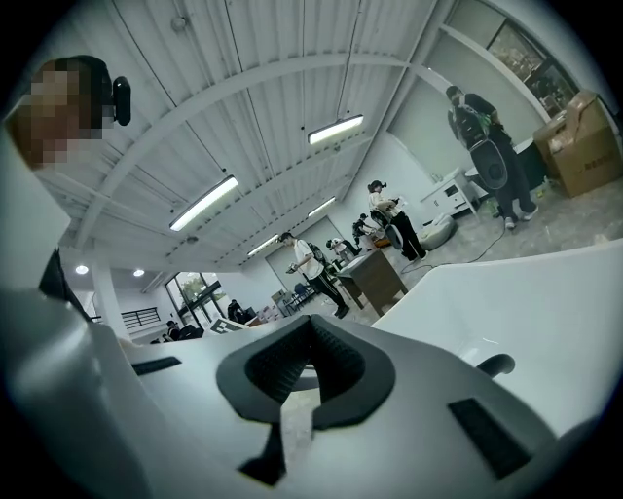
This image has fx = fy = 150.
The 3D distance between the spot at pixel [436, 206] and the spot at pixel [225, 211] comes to 419 cm.
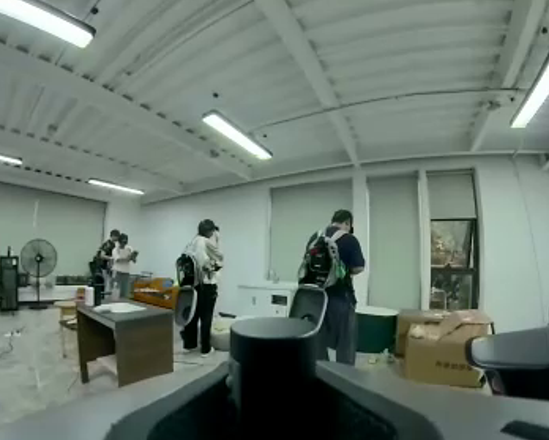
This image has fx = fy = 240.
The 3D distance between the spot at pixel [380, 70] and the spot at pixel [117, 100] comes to 263 cm.
